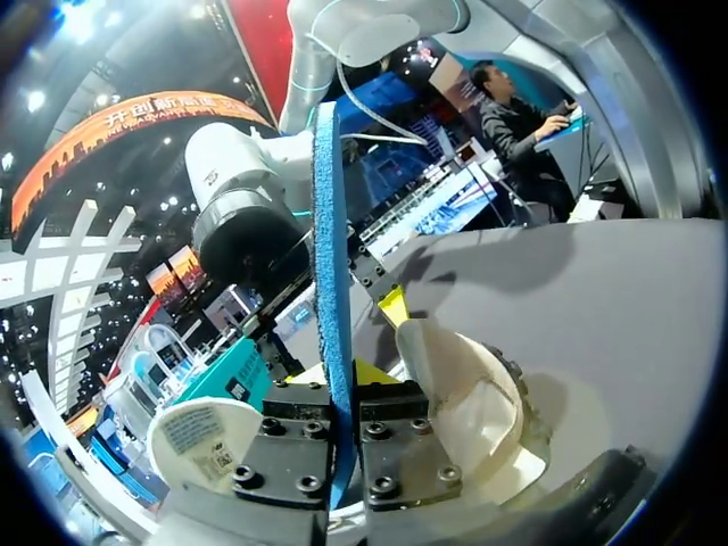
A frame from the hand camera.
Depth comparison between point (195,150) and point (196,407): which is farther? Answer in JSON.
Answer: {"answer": "point (195,150)"}
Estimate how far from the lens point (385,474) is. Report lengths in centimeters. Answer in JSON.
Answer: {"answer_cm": 4.7}
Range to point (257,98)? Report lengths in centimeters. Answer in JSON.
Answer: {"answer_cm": 377.3}
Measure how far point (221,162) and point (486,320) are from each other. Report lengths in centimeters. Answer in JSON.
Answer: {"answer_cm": 33.5}
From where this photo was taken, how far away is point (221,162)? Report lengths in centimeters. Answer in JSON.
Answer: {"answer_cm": 20.5}
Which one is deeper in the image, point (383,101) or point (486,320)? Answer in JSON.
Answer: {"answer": "point (383,101)"}
